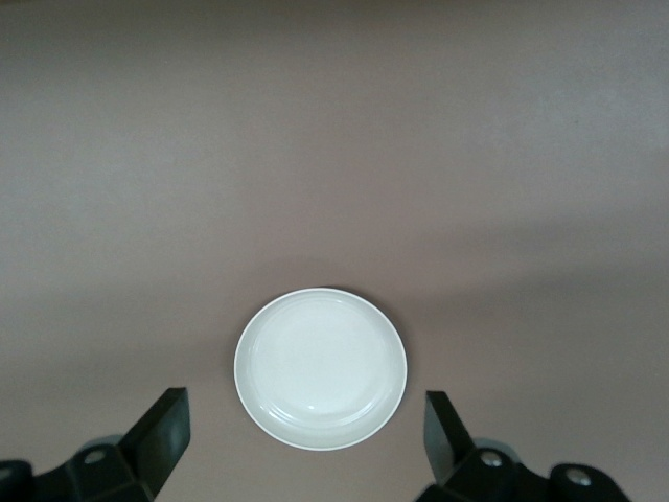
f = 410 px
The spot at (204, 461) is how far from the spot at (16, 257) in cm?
It's about 33.5 cm.
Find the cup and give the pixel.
The camera can't see the cup from here.
